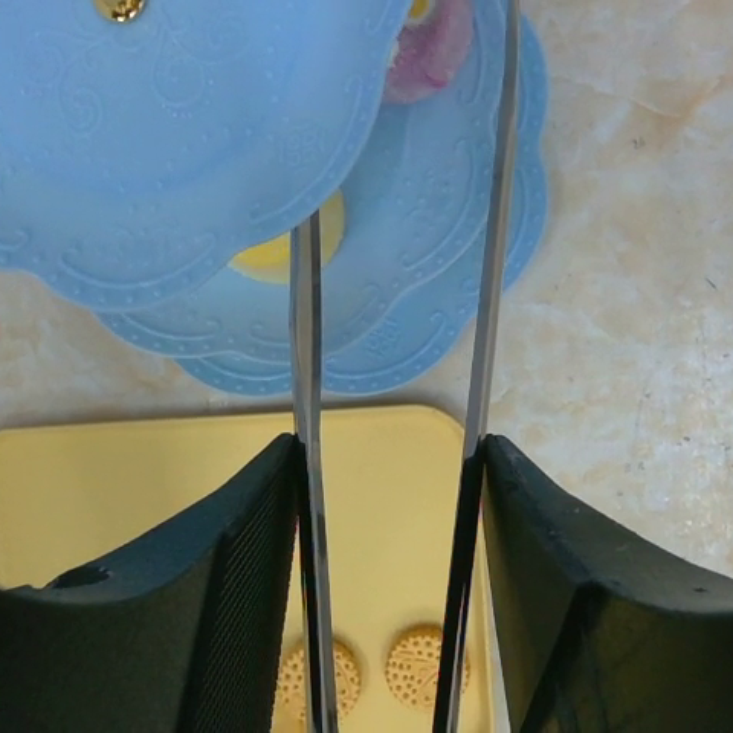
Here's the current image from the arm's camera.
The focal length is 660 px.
Carrying the yellow tray seen at (72, 484) to the purple pastry seen at (431, 46) means a horizontal move to the right in the frame.
the depth move for the purple pastry seen at (431, 46) to reach the yellow tray seen at (72, 484), relative to the camera, is farther
The yellow tray seen at (72, 484) is the target; the vertical direction the purple pastry seen at (431, 46) needs to travel in the image is down.
